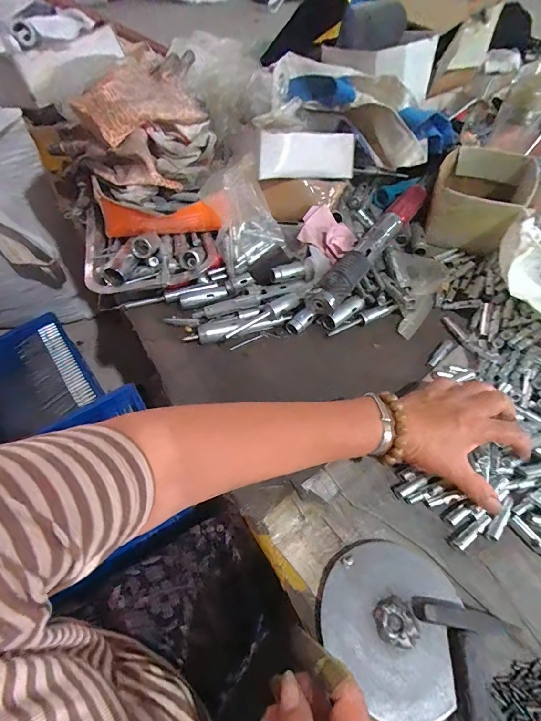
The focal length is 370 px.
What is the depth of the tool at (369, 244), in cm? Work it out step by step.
Opposite edges: (425, 189), (310, 312)
True span across the line of sight ≈ 24.6 cm
Span in the image = √((425 − 310)² + (312 − 189)²) = 168 px
Depth = focal length × true span / span in the image = 370 × 24.6 / 168 = 54.2 cm
